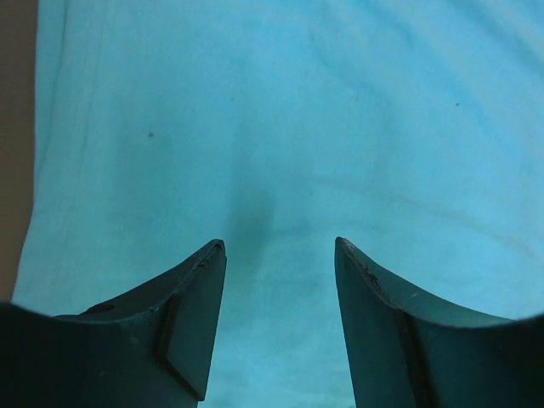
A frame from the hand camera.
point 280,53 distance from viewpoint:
20 cm
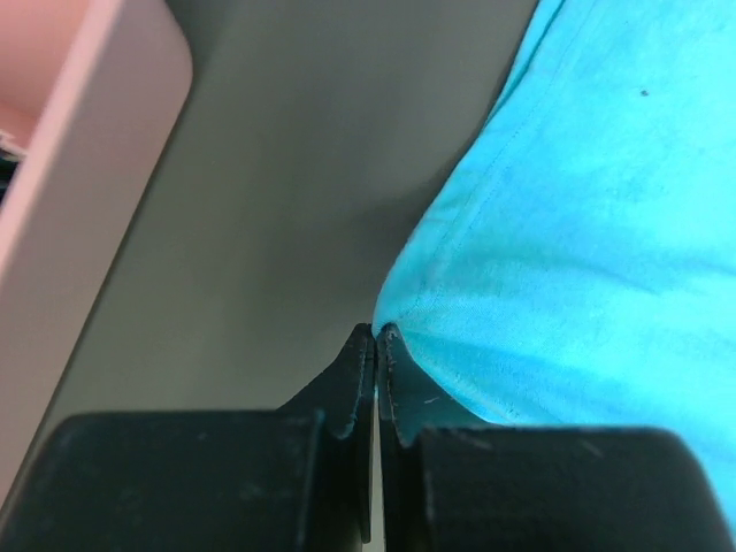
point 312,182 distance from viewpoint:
18 cm
